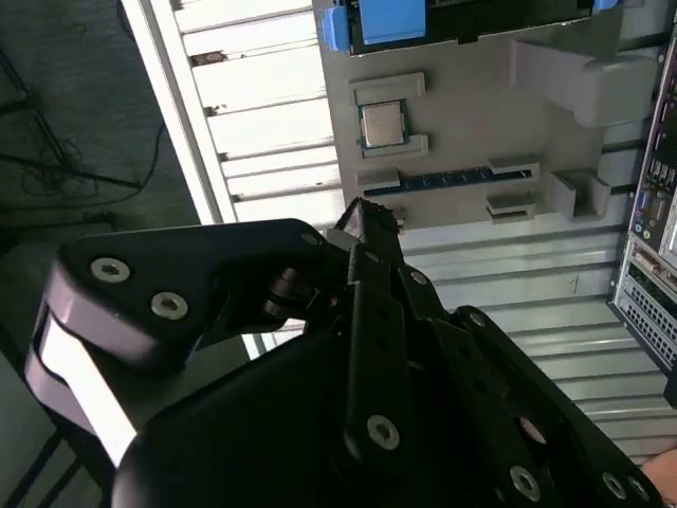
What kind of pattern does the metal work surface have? Parallel grooves or slats
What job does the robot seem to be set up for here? It seems to be set up to pick computer parts from holders and assemble them onto a circuit board.
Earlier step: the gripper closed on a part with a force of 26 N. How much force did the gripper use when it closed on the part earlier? The gripper closed with a force of 26 N.
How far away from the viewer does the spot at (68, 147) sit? 48.1 inches.
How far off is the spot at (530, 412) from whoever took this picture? 3.9 inches.
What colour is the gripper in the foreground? Mostly black
